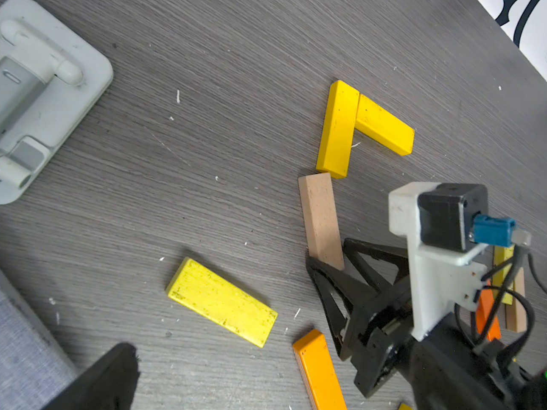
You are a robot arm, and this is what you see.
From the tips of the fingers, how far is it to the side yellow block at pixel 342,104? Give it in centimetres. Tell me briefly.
Around 24.8 cm to the side yellow block at pixel 342,104.
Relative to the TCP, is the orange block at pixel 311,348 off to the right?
Yes.
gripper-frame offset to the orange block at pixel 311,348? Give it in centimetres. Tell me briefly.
You'd move 3.9 cm right, 13.1 cm down and 10.4 cm forward.
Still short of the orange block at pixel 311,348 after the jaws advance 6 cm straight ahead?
Yes.
